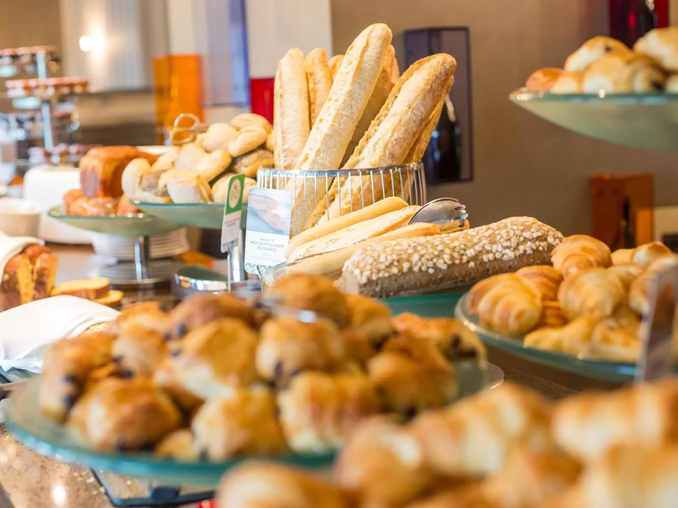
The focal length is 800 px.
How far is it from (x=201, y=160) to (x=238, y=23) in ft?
9.06

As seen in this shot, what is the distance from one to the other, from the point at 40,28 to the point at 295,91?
749cm

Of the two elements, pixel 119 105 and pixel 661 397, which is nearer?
pixel 661 397

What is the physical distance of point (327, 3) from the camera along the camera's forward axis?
12.6 ft

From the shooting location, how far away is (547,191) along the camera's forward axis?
478cm

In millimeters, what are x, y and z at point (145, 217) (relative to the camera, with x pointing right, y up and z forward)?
(-462, 87, 1898)

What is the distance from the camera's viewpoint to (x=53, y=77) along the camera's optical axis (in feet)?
26.4

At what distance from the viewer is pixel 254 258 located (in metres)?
1.31

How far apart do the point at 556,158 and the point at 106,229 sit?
3418mm

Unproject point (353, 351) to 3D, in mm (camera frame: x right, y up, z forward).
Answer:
(11, -73, 595)

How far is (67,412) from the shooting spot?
2.01 feet

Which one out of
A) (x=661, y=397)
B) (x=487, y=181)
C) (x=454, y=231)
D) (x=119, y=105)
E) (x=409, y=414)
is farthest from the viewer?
(x=119, y=105)

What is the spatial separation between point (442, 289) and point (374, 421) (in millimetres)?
553

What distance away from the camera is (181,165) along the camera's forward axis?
1.80 meters

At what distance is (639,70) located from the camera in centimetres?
65

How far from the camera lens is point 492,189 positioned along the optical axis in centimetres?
459

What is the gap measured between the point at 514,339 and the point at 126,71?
5260 millimetres

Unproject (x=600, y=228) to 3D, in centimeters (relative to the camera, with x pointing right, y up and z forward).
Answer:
(158, 15, 485)

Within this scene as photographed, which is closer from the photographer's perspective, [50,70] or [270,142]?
[270,142]

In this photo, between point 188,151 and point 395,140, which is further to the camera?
point 188,151

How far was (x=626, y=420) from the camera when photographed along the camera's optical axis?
1.32 feet

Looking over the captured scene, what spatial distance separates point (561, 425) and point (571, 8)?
4.64 metres

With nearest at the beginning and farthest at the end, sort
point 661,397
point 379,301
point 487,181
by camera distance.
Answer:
1. point 661,397
2. point 379,301
3. point 487,181
